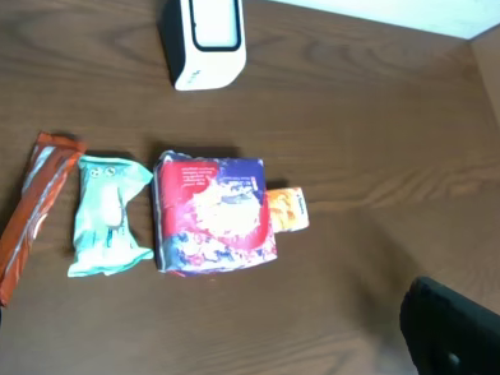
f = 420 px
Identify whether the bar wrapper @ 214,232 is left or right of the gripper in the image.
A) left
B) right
B)
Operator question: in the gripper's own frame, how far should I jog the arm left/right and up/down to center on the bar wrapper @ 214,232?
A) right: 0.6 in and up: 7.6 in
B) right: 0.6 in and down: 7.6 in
B)
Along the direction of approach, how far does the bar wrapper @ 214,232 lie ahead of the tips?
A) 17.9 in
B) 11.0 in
B)
